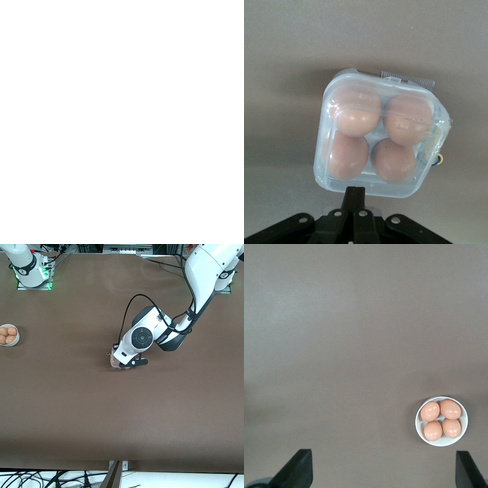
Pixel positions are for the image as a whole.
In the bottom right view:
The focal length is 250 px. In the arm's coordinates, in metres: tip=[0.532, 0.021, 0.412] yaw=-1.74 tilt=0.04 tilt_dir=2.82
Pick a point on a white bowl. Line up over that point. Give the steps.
White bowl: pixel (442, 420)
Where the gripper would land: (397, 366)
Offset right in the picture ≈ 0.104 m
Offset up in the picture ≈ -0.126 m
Picture right, in the arm's axes = (cos(yaw), sin(yaw)) = (cos(-1.74), sin(-1.74)) = (-0.168, -0.986)
Picture up, in the arm's axes = (-sin(yaw), cos(yaw)) = (0.986, -0.168)
Move = offset right × picture right + offset up × picture up = 0.104 × (-0.168, -0.986) + (-0.126) × (0.986, -0.168) = (-0.142, -0.081) m
Target = tip + move = (0.532, 0.021) + (-0.142, -0.081) = (0.390, -0.060) m
Distance to move = √((-0.142)² + (-0.081)²) = 0.163 m
Already lined up (within 0.02 m)? 0.163 ≥ 0.02, so no
